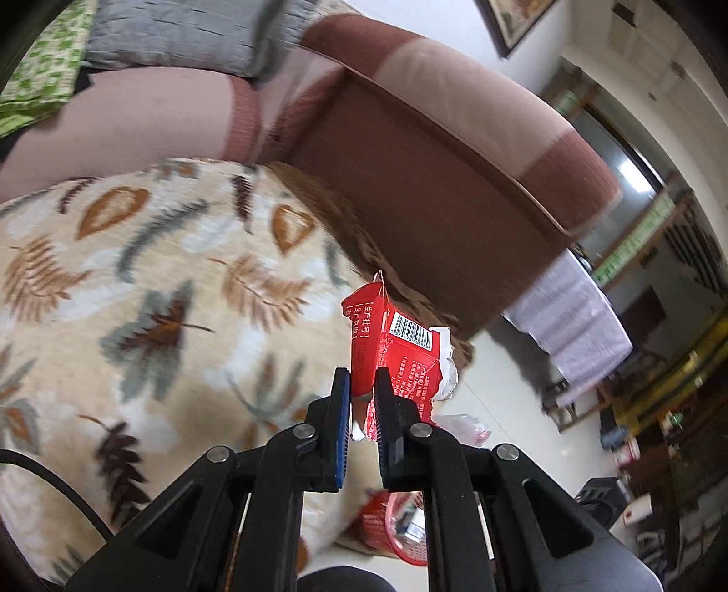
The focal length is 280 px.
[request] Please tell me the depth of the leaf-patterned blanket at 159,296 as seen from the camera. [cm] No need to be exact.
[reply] 29 centimeters
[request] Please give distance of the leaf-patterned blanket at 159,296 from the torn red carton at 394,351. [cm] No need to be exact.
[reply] 31 centimeters
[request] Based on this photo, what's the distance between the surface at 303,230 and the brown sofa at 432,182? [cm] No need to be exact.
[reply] 30 centimeters
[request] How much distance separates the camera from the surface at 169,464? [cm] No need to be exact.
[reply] 19 centimeters
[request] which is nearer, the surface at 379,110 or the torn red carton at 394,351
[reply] the torn red carton at 394,351
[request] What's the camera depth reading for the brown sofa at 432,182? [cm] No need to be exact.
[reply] 56 centimeters
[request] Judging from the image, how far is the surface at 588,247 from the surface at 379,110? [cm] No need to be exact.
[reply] 301 centimeters
